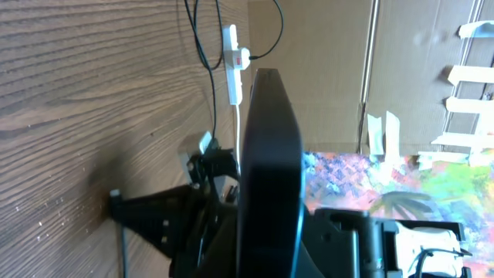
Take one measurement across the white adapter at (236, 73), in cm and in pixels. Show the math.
True span: about 20.4 cm
Endpoints: (235, 26), (238, 103)
Span in pixels = sqrt((238 - 235)^2 + (103 - 26)^2) = 77 px
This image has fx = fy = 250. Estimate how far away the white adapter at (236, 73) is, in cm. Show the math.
Distance = focal length * true span / span in pixels = 250 * 20.4 / 77 = 66.2 cm
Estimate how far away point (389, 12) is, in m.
0.85
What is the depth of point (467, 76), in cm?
88.3
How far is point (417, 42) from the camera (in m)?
0.87
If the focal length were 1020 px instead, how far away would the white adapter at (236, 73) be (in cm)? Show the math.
Distance = focal length * true span / span in pixels = 1020 * 20.4 / 77 = 270.2 cm
